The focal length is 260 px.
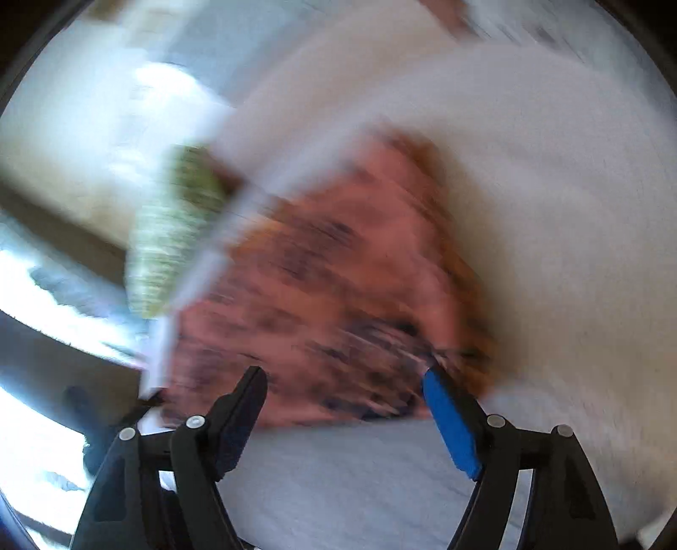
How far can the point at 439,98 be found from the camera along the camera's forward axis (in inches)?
8.89

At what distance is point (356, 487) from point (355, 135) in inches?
15.24

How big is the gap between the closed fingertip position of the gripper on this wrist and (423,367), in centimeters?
4.0

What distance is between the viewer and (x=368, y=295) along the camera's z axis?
0.539ft

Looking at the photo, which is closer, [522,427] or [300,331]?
[522,427]

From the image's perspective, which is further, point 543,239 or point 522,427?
point 543,239

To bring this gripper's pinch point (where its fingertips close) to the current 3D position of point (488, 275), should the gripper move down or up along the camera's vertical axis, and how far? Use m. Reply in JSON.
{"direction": "up", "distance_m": 0.048}

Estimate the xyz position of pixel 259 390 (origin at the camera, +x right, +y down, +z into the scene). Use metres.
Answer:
(-0.034, 0.039, 0.098)

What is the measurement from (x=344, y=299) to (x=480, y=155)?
0.496 ft

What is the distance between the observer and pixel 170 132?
66.4 cm

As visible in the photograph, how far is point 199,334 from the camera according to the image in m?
0.31

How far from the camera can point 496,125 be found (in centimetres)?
15.8

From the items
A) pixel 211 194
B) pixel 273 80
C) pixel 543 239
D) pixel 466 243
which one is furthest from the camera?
pixel 211 194

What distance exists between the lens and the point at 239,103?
0.46 metres

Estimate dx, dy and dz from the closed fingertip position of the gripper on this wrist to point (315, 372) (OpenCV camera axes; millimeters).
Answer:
(-19, 14, 39)

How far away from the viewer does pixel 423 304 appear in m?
0.13

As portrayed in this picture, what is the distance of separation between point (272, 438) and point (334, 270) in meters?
0.14

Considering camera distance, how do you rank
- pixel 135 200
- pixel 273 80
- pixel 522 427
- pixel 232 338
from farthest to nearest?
pixel 135 200
pixel 273 80
pixel 232 338
pixel 522 427

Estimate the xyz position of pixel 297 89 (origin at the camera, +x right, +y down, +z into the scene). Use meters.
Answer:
(-0.094, -0.432, 0.415)

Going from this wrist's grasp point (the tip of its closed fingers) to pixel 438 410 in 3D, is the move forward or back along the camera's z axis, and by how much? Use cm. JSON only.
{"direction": "back", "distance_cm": 4.1}

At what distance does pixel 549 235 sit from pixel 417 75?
1.225ft

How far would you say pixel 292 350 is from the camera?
19.1cm

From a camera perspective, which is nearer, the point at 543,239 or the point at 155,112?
the point at 543,239

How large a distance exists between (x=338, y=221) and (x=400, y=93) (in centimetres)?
26.7

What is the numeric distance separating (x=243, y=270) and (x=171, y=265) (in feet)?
1.50

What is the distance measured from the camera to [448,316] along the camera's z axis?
0.12m

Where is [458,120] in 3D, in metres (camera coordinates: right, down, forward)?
(0.110, -0.167, 0.191)
